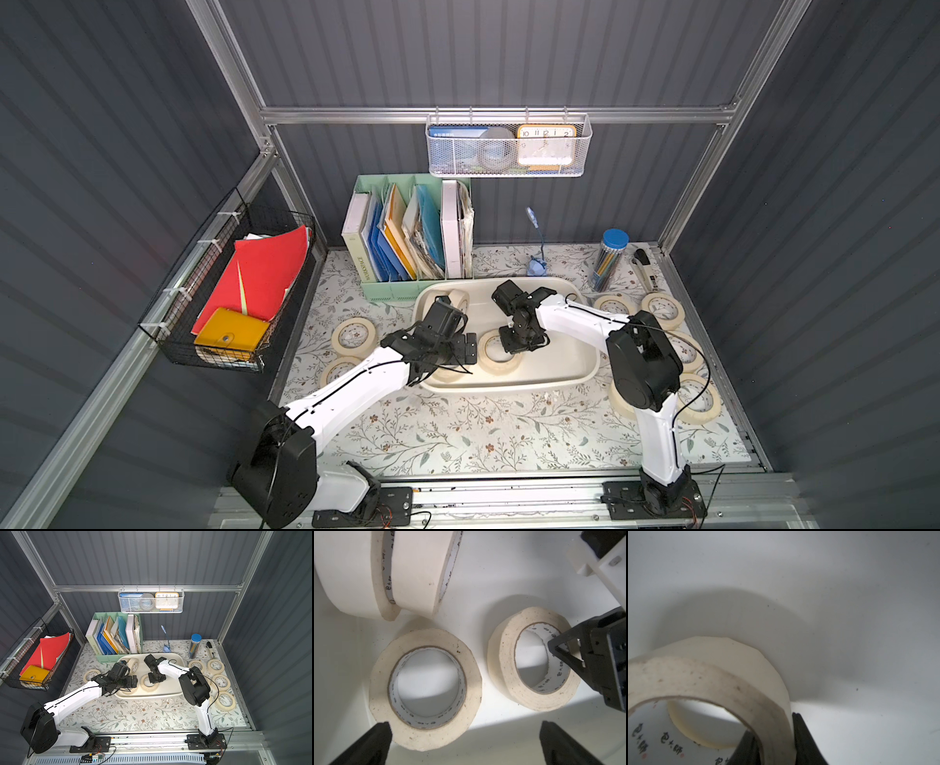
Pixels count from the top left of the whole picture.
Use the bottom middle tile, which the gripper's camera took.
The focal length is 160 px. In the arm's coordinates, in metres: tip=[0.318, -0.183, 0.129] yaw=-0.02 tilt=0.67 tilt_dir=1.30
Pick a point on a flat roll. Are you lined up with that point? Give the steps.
Flat roll: at (426, 690)
Where the gripper would land if lowered straight down: (446, 698)
Gap right in the picture ≈ -0.025 m
Gap up in the picture ≈ 0.009 m
Picture right, in the arm's axes = (cos(yaw), sin(yaw)) = (cos(-0.02), sin(-0.02)) = (1.000, -0.020)
Picture up, in the arm's axes = (-sin(yaw), cos(yaw)) = (0.020, 1.000)
Move = gap right · picture right + gap up · picture up = -0.025 · (1.000, -0.020) + 0.009 · (0.020, 1.000) = (-0.025, 0.009) m
Goal = tip + move = (0.318, -0.183) + (-0.025, 0.009) = (0.293, -0.174) m
Distance to move = √((-0.025)² + 0.009²) = 0.027 m
Lined up (within 0.02 m)? 0.027 ≥ 0.02, so no
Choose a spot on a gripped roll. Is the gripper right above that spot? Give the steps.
Gripped roll: at (531, 658)
Where the gripper would land if lowered straight down: (446, 698)
Gap right in the picture ≈ 0.123 m
Gap up in the picture ≈ 0.048 m
Picture right, in the arm's axes = (cos(yaw), sin(yaw)) = (cos(-0.02), sin(-0.02)) = (1.000, -0.020)
Picture up, in the arm's axes = (-sin(yaw), cos(yaw)) = (0.020, 1.000)
Move = gap right · picture right + gap up · picture up = 0.123 · (1.000, -0.020) + 0.048 · (0.020, 1.000) = (0.124, 0.046) m
Goal = tip + move = (0.318, -0.183) + (0.124, 0.046) = (0.442, -0.137) m
Distance to move = √(0.124² + 0.046²) = 0.132 m
Lined up (within 0.02 m)? 0.132 ≥ 0.02, so no
